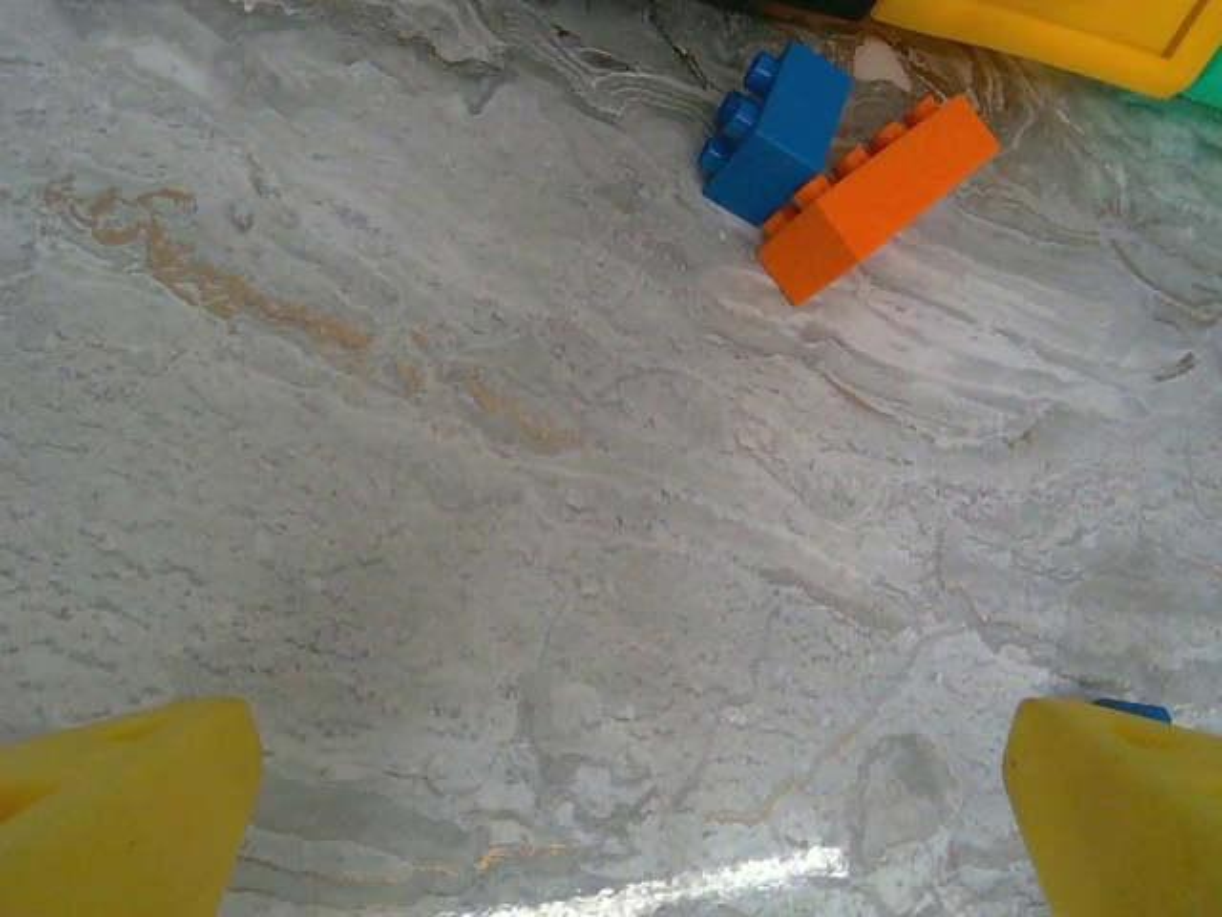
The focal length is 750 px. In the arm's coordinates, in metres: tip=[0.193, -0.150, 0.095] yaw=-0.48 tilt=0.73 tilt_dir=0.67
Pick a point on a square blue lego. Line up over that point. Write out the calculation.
Square blue lego: at (770, 148)
Where the gripper would land: (504, 686)
Gap right in the picture ≈ 0.054 m
Gap up in the picture ≈ 0.127 m
Picture right, in the arm's axes = (cos(yaw), sin(yaw)) = (cos(-0.48), sin(-0.48)) = (0.887, -0.462)
Picture up, in the arm's axes = (-sin(yaw), cos(yaw)) = (0.462, 0.887)
Move = gap right × picture right + gap up × picture up = 0.054 × (0.887, -0.462) + 0.127 × (0.462, 0.887) = (0.107, 0.088) m
New position = tip + move = (0.193, -0.150) + (0.107, 0.088) = (0.300, -0.062) m
Distance to move = √(0.107² + 0.088²) = 0.139 m
Lined up already (within 0.02 m)? 0.139 ≥ 0.02, so no
